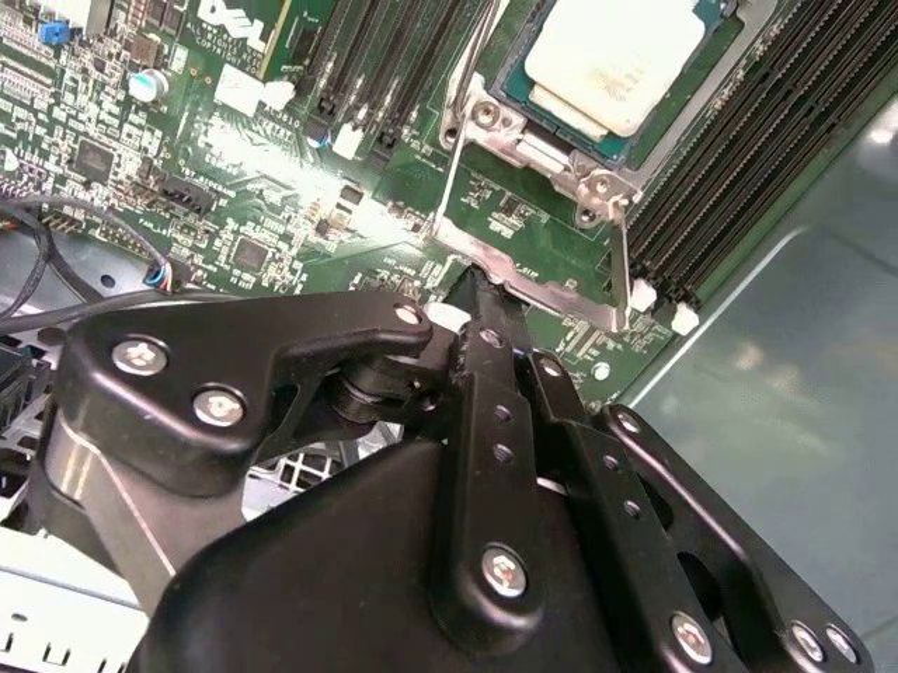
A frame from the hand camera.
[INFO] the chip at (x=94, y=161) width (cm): 1.2
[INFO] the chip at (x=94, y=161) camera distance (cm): 18.7
